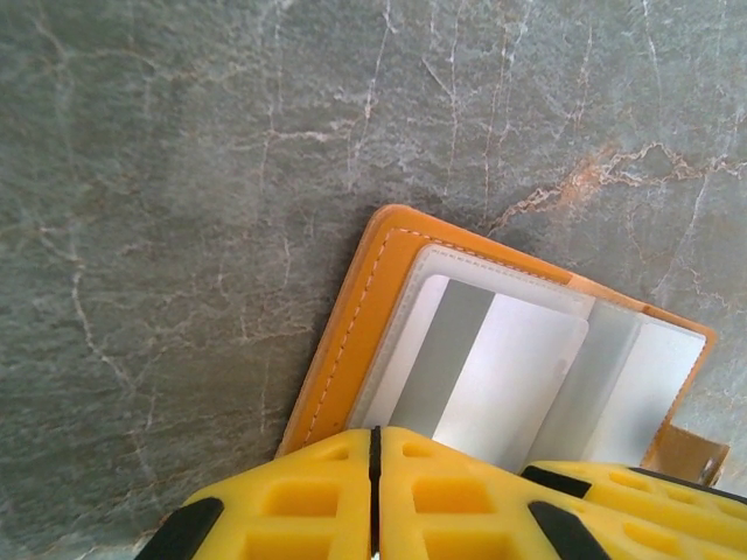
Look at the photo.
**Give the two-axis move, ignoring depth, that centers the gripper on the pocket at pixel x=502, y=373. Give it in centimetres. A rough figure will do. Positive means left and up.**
[-3, +1]

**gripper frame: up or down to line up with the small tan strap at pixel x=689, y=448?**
down

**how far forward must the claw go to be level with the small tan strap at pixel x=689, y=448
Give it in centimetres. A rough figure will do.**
5

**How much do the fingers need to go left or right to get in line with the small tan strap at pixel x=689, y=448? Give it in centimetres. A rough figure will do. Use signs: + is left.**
-11

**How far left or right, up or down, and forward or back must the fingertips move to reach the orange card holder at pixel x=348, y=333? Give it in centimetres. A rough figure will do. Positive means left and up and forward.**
[+0, +3, +0]

